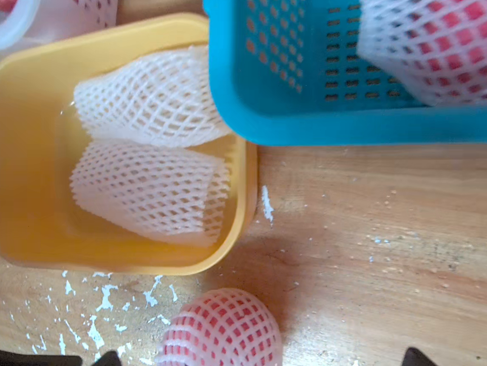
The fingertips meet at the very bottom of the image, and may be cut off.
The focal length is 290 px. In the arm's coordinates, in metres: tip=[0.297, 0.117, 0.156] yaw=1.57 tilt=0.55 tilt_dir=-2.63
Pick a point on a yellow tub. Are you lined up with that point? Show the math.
Yellow tub: pixel (14, 183)
Spot straight below the gripper: (315, 271)
Offset right in the picture ≈ -0.274 m
Offset up in the picture ≈ 0.067 m
Picture right, in the arm's axes = (cos(yaw), sin(yaw)) = (cos(1.57), sin(1.57)) = (0.001, 1.000)
Picture up, in the arm's axes = (-sin(yaw), cos(yaw)) = (-1.000, 0.001)
Move = offset right × picture right + offset up × picture up = -0.274 × (0.001, 1.000) + 0.067 × (-1.000, 0.001) = (-0.067, -0.274) m
New position = tip + move = (0.297, 0.117) + (-0.067, -0.274) = (0.230, -0.157) m
Length of the move = √((-0.067)² + (-0.274)²) = 0.282 m
Lined up (within 0.02 m)? 0.282 ≥ 0.02, so no
